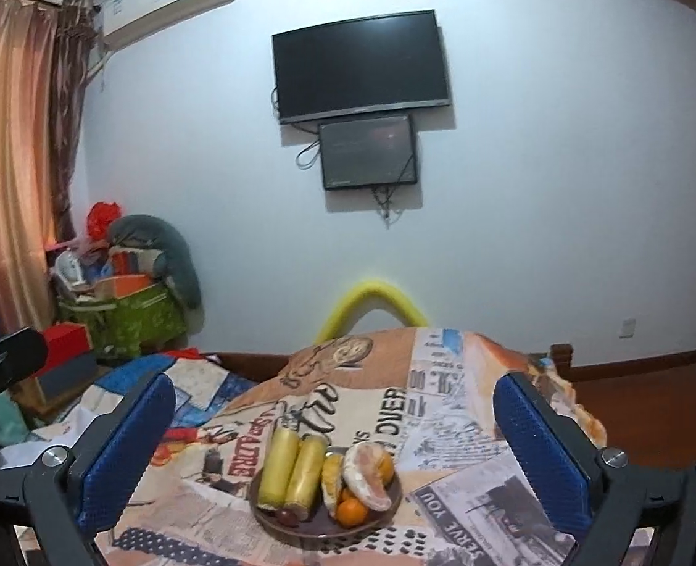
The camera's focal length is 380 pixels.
the dark grape at (289, 517) to the spot at (87, 67) straight line ... 2.541 meters
shallower of the spot at (428, 113) and the dark grape at (289, 517) ... the dark grape at (289, 517)
depth reading for the dark brown plate at (322, 531) ... 0.362 meters
the peeled pale citrus at (365, 473) z distance from camera ... 0.406 meters
the spot at (574, 115) distance from lens ... 1.328 meters
closer: the spot at (261, 273) or the spot at (147, 523) ... the spot at (147, 523)
depth diff the spot at (87, 67) - the spot at (632, 205) ... 0.292 meters
the spot at (364, 479) distance to camera ... 0.396 meters
